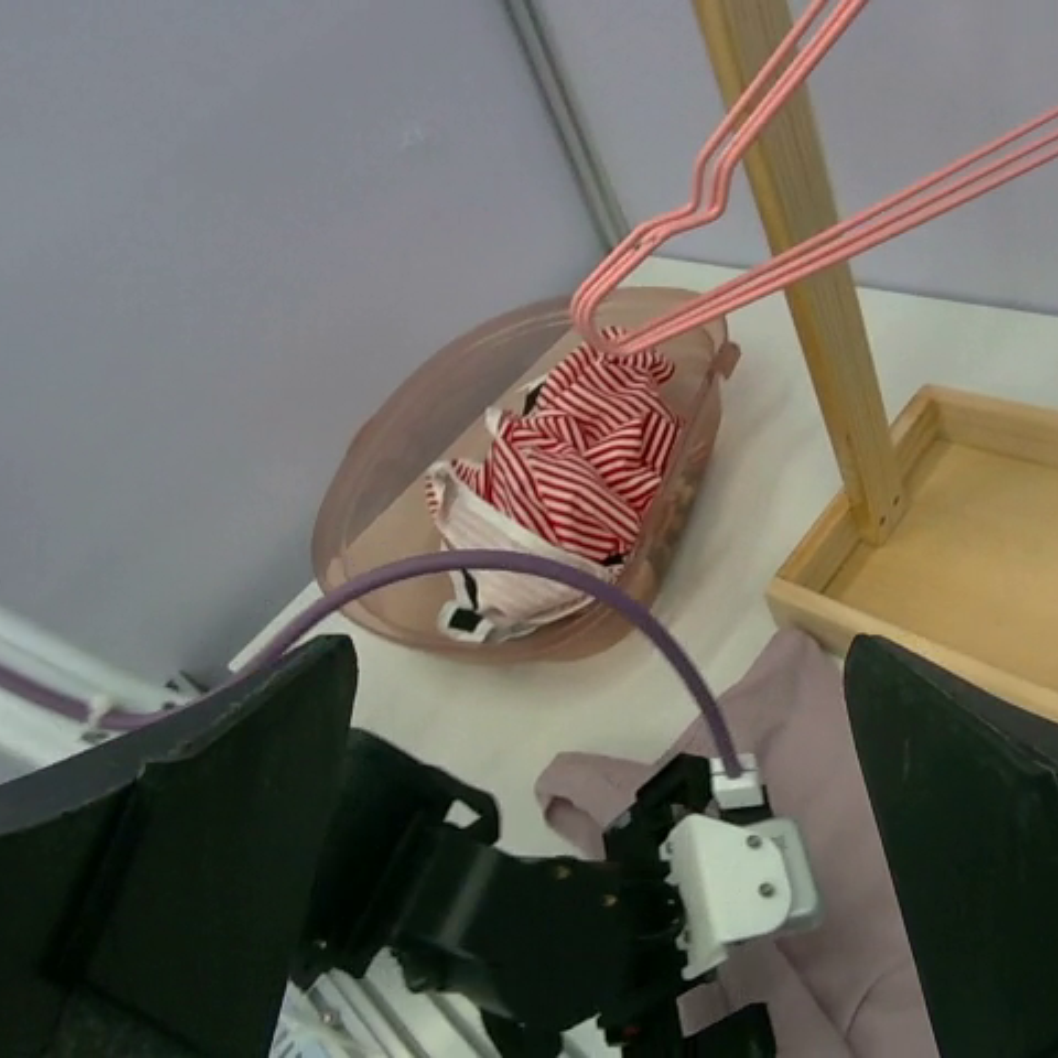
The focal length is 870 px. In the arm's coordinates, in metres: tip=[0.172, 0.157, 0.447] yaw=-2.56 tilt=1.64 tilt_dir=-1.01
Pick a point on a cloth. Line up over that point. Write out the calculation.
Cloth: at (843, 992)
Going straight down, the gripper lands: below the picture
Error right in the picture ≈ -0.021 m
Error up in the picture ≈ 0.061 m
Picture right, in the arm's axes = (cos(yaw), sin(yaw)) = (cos(-2.56), sin(-2.56)) = (-0.836, -0.549)
Picture up, in the arm's axes = (-sin(yaw), cos(yaw)) = (0.549, -0.836)
Move = error right × picture right + error up × picture up = -0.021 × (-0.836, -0.549) + 0.061 × (0.549, -0.836) = (0.051, -0.039) m
New position = tip + move = (0.172, 0.157) + (0.051, -0.039) = (0.223, 0.118) m
Distance to move = √(0.051² + (-0.039)²) = 0.064 m
Lined up before the move (within 0.02 m)? 0.064 ≥ 0.02, so no
